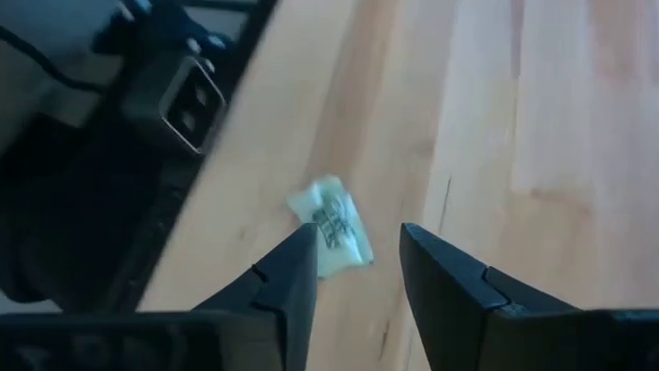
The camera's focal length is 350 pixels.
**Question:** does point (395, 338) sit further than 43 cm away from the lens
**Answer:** No.

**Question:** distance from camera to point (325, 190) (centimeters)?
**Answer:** 20.2

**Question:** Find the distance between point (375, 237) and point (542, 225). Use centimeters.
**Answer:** 9.0

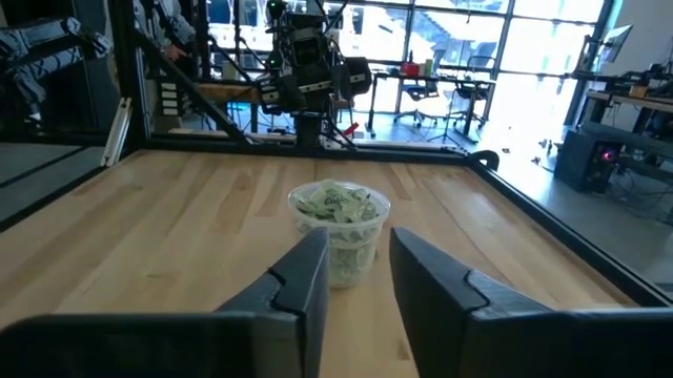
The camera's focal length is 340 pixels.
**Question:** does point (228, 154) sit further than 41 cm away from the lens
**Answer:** Yes.

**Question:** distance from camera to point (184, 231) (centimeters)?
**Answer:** 43.6

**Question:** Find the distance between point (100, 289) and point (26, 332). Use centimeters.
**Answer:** 36.2

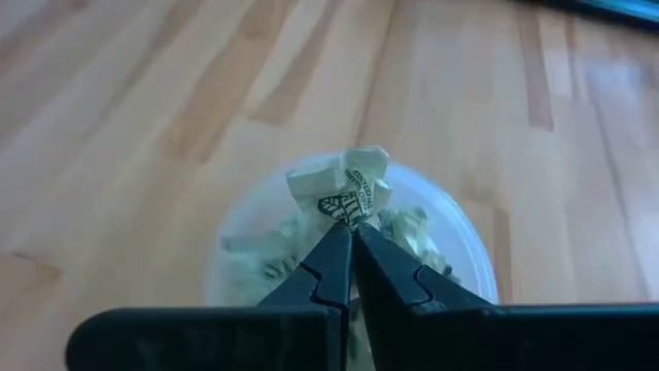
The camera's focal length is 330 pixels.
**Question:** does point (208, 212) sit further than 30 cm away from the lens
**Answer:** No.

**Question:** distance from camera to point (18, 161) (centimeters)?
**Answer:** 22.1

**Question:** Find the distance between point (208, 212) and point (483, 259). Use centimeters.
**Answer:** 16.4

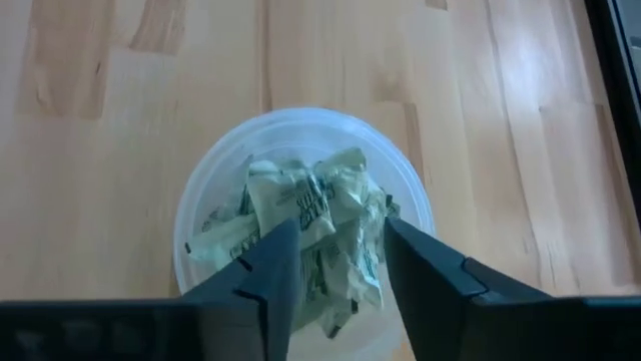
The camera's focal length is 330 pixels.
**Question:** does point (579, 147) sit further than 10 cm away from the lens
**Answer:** Yes.

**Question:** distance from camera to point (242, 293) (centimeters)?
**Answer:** 6.1

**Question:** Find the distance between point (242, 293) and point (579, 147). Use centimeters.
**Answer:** 35.8

